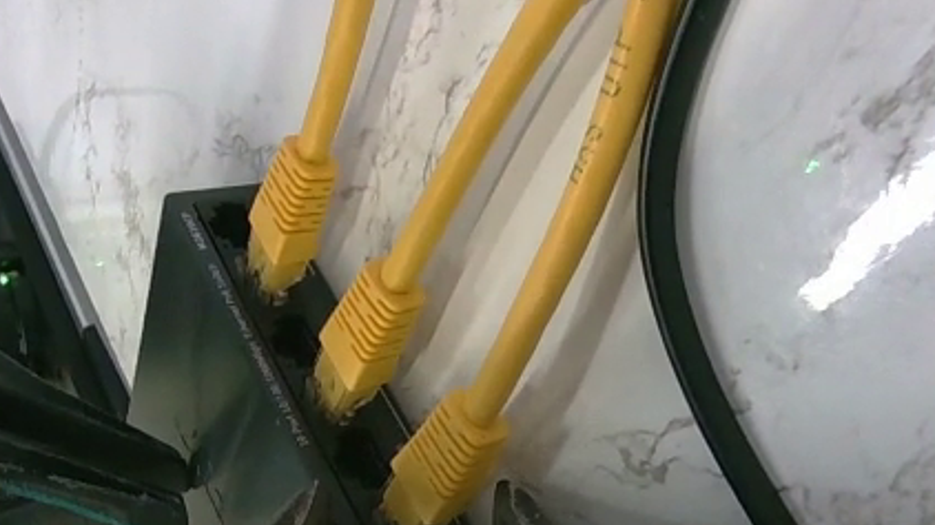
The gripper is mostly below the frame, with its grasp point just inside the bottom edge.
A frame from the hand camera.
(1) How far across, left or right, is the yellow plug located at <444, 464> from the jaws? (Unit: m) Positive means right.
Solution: +0.005
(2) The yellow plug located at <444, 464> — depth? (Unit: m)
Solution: 0.140
